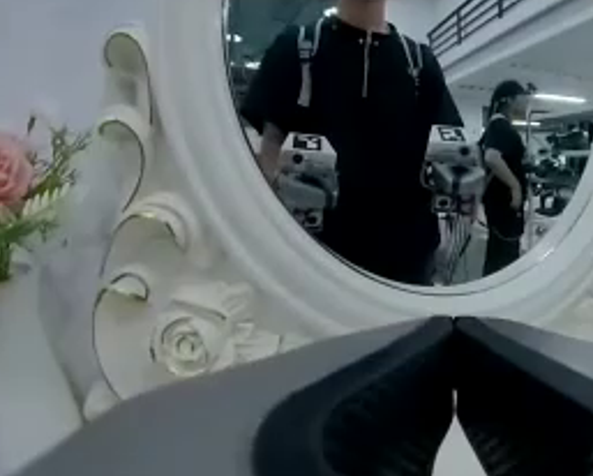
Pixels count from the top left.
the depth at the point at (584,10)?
181.8 centimeters.
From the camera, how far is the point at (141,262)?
29.1 centimeters.
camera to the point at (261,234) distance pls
27.2 centimeters.
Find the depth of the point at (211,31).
25.4 centimeters.
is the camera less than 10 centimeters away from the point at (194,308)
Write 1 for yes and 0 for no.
0
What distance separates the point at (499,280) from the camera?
32.7 centimeters.
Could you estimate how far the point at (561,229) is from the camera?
32.1 centimeters.
